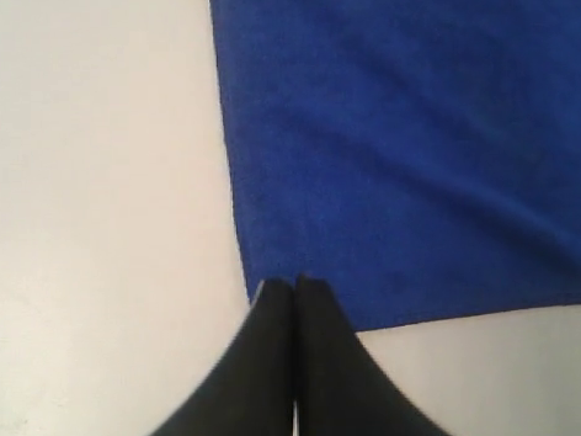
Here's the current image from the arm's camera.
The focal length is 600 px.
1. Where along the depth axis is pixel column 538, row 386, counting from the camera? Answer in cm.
31.9 cm
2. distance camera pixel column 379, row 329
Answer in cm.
32.1 cm
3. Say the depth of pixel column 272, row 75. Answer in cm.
33.2 cm
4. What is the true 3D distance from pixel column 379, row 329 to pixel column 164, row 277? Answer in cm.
11.5 cm
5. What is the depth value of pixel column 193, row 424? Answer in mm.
73 mm
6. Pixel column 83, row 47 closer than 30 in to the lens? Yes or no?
Yes
